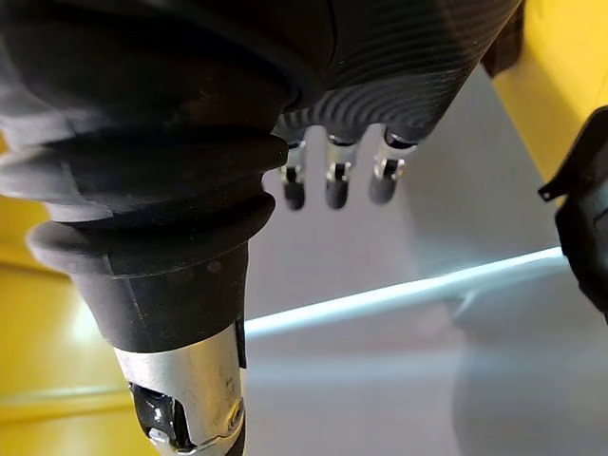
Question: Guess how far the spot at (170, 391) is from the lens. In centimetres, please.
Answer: 9

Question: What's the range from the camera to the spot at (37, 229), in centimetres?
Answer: 6

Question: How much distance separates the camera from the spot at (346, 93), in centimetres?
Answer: 9

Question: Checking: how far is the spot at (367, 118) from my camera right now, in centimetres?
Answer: 10

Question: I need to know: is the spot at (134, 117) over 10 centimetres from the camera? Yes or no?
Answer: No.

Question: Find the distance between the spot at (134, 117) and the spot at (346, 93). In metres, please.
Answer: 0.06

